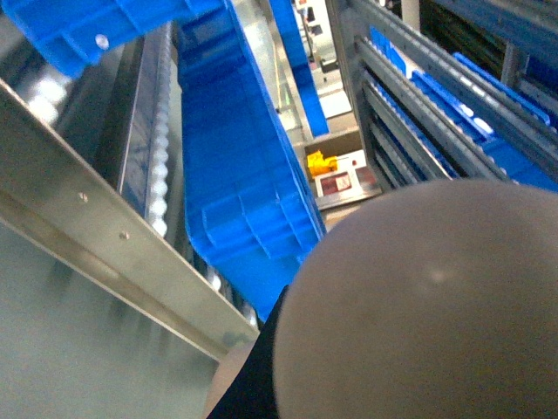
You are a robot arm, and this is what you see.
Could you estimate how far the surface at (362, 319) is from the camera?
~63 mm

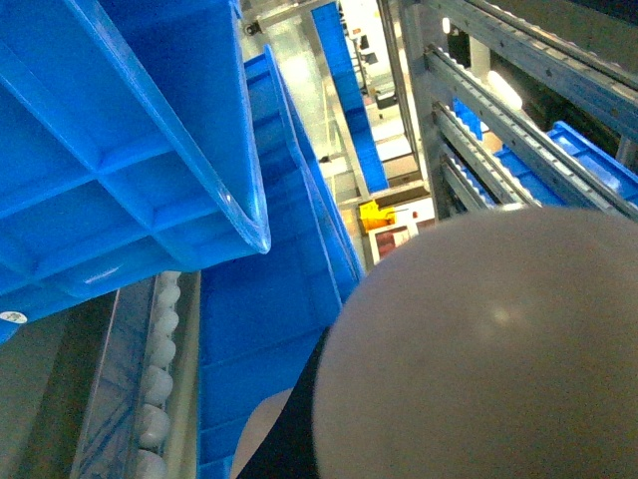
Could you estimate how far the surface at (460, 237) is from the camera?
~68 mm

